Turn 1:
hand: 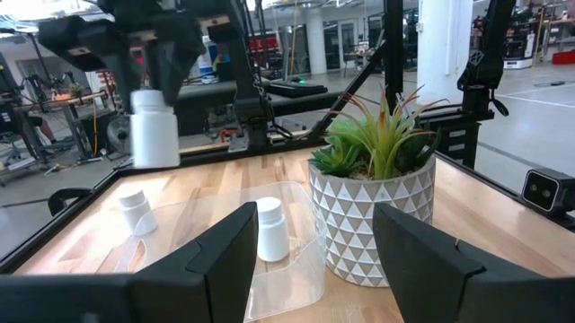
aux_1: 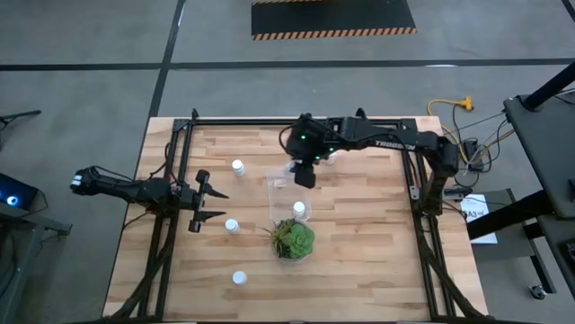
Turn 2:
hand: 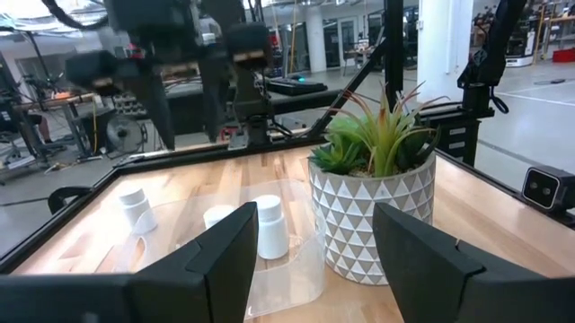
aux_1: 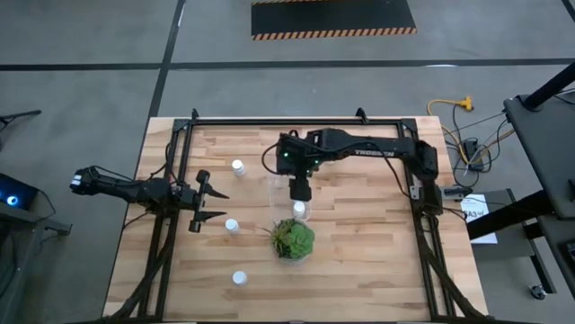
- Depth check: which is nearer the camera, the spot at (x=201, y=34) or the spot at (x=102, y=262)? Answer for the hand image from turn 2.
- The spot at (x=201, y=34)
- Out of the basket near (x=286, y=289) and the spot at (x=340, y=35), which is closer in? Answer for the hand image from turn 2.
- The basket near (x=286, y=289)
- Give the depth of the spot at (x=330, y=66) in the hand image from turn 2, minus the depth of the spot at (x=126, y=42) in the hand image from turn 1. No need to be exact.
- 370 cm
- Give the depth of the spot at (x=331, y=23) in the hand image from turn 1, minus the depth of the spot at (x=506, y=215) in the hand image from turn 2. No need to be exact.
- 340 cm
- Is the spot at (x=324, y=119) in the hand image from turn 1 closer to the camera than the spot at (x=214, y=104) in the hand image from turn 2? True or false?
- False
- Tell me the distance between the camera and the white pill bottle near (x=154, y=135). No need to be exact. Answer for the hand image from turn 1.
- 27 cm
